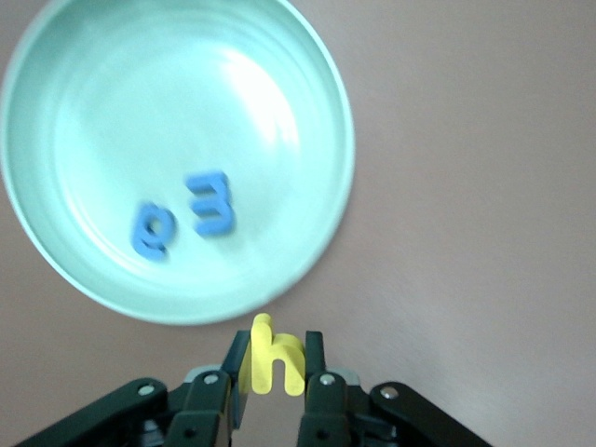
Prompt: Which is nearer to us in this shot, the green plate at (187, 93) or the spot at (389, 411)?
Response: spot at (389, 411)

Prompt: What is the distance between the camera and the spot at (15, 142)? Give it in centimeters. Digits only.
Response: 20.7

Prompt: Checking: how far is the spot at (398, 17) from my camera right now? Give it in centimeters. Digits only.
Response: 21.3

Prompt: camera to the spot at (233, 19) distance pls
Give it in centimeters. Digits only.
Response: 20.7

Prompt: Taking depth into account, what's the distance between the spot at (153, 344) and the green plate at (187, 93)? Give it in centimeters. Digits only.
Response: 16.4

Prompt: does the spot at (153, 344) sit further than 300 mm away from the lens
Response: No.

